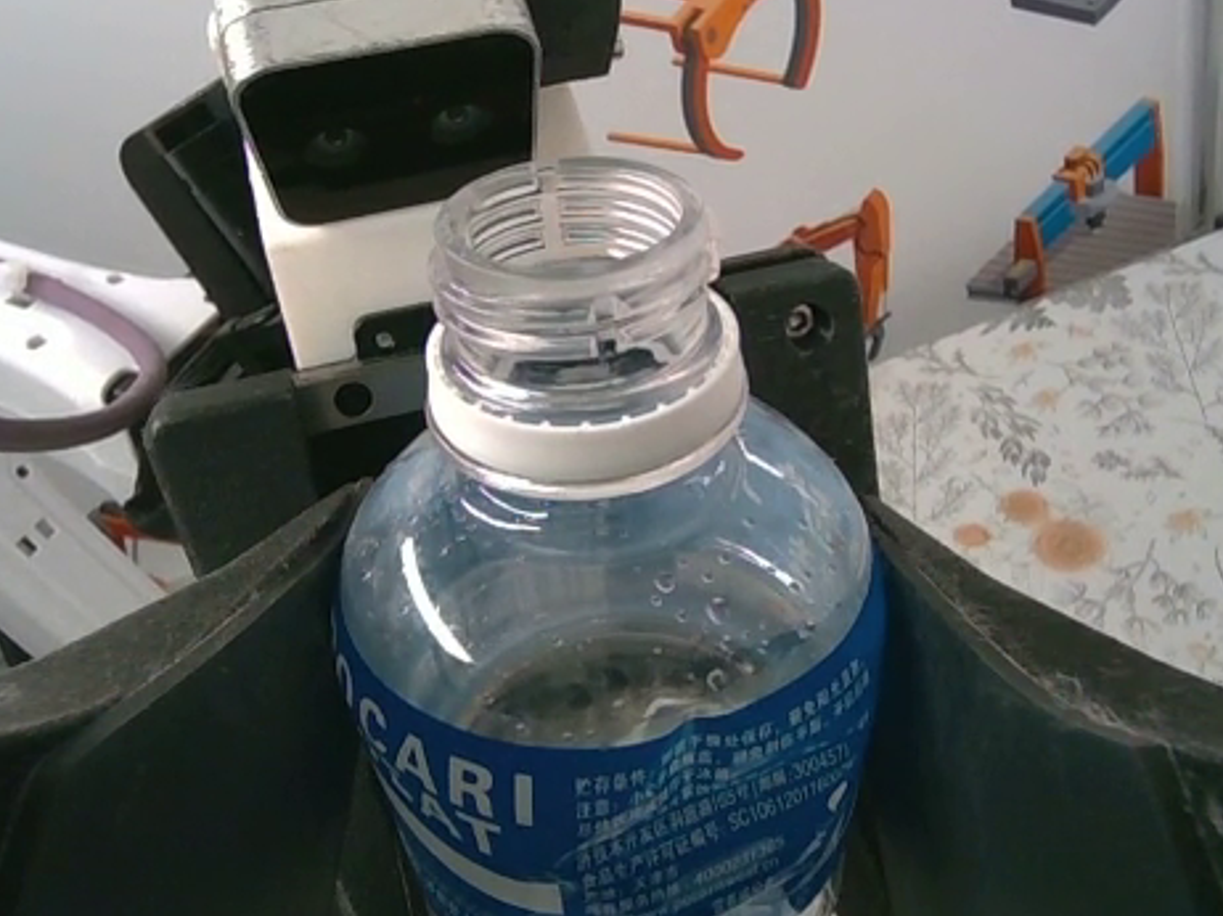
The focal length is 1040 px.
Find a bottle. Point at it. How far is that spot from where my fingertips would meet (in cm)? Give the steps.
Where the fingertips would meet: at (612, 516), depth ≈ 14.9 cm
Bottle: at (610, 610), depth ≈ 10.1 cm
Forward = object depth - fingertip depth = 10.1 - 14.9 = -4.8 cm
Right of the fingertips ≈ 0.0 cm
Down from the fingertips ≈ 0.3 cm
Straight-line distance = √(forward² + right² + down²) = √((-4.8)² + 0.0² + 0.3²) = 4.8 cm
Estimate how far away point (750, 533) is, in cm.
10.5
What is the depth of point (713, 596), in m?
0.102
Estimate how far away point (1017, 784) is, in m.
0.081
